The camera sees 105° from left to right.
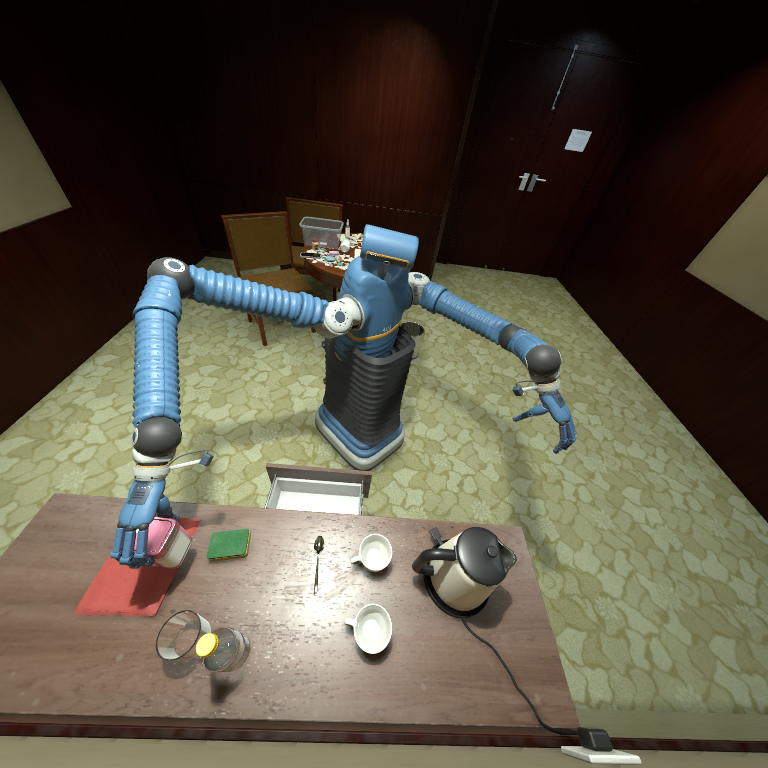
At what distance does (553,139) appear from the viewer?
3.361 m

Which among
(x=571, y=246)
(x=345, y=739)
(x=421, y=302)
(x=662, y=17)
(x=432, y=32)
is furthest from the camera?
(x=571, y=246)

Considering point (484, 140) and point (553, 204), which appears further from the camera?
point (553, 204)

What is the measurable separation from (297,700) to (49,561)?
70.0 centimetres

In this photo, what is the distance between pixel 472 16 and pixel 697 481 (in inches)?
154.47

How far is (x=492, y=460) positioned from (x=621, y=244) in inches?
124.84

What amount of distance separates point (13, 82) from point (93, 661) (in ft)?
9.568

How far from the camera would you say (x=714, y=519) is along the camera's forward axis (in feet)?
6.304

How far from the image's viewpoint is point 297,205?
9.324ft

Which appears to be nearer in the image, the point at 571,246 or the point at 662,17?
the point at 662,17

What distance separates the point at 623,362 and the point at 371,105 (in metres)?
3.534

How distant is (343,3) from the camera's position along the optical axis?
2.276 metres

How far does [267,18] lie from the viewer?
2.337 meters

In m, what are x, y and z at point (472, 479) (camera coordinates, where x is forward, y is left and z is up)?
(1.922, -0.580, -0.626)

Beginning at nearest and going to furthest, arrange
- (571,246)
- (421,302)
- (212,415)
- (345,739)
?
(345,739) < (421,302) < (212,415) < (571,246)

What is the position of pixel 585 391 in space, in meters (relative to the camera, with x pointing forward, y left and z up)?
(2.685, -1.844, -0.069)

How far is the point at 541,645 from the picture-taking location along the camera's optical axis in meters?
0.729

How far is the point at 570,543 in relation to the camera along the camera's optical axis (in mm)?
1704

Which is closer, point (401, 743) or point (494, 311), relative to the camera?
point (401, 743)

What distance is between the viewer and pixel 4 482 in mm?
1583

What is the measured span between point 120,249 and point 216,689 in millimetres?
3149

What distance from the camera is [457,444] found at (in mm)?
2104

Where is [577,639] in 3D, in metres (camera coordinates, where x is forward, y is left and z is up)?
(1.392, -0.918, -1.212)
